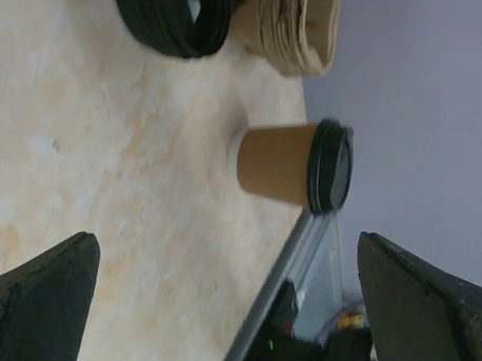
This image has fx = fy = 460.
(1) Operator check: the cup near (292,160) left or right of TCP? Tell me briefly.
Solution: Going by the photo, right.
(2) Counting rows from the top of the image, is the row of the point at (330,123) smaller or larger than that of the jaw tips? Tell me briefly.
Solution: The row number is smaller for the point at (330,123).
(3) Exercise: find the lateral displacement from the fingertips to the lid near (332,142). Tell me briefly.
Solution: Around 4 in to the right.
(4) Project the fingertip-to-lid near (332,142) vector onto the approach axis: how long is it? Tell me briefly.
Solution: 8 in along the approach axis.
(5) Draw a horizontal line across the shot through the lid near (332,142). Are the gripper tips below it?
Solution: Yes.
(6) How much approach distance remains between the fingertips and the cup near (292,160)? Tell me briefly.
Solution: Approx. 8 in.
